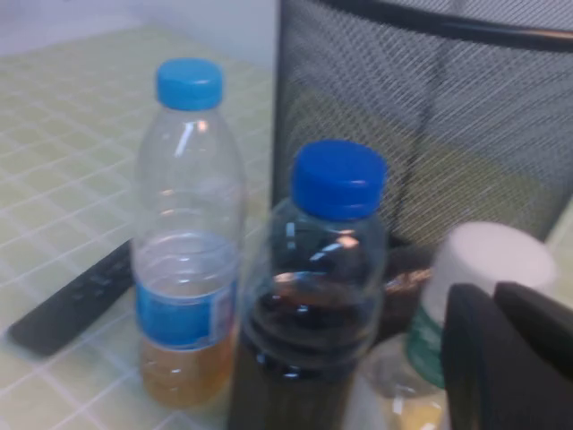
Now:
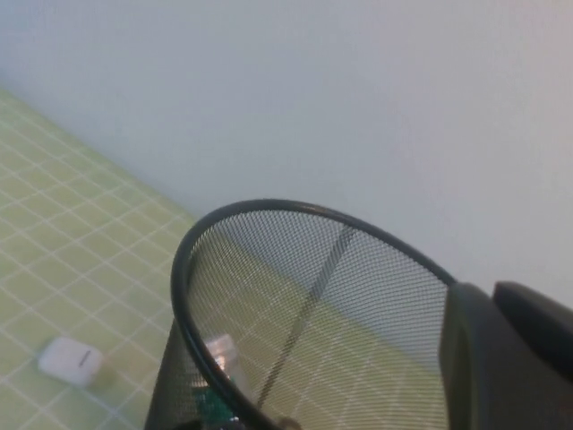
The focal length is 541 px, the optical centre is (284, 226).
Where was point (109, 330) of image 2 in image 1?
hidden
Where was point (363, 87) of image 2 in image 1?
out of view
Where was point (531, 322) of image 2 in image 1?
on the gripper
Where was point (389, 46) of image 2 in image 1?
out of view
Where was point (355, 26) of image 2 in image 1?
out of view
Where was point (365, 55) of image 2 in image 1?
out of view
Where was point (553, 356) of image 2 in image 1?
on the gripper
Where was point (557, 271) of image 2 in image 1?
out of view
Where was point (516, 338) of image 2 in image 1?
on the gripper
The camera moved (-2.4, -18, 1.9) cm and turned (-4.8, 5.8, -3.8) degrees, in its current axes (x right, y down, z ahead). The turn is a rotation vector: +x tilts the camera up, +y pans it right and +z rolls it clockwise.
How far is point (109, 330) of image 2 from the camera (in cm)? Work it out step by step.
Same point in image 1: hidden, so can't triangulate
Depth ≈ 66.6 cm
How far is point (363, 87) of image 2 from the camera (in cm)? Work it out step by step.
Same point in image 1: out of view, so can't triangulate
Depth ≈ 63.0 cm
